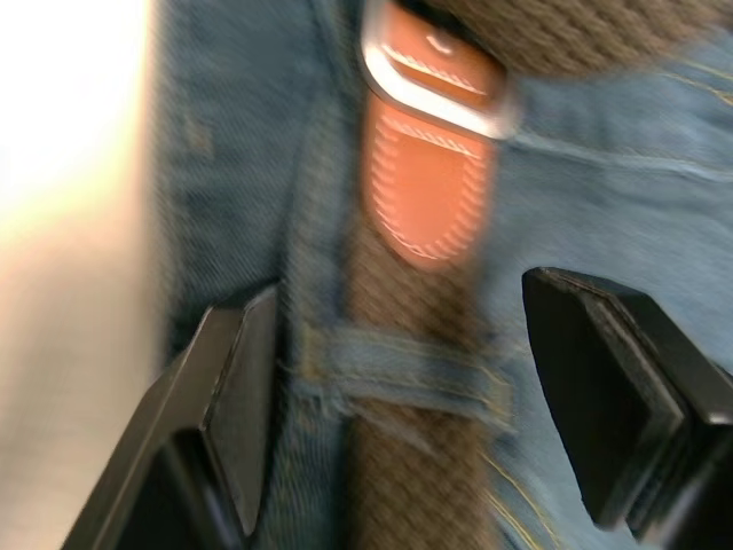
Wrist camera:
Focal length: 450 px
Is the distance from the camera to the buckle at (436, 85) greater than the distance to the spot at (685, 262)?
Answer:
no
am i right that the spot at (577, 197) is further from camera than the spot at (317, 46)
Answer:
yes
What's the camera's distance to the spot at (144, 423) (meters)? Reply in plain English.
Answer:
The z-distance from the camera to the spot at (144, 423) is 0.060 m.
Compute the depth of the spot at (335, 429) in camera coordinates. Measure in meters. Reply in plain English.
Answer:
Looking through the camera, the spot at (335, 429) is about 0.090 m away.
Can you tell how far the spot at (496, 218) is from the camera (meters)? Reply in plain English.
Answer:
Along the camera's viewing axis, the spot at (496, 218) is 0.117 m out.
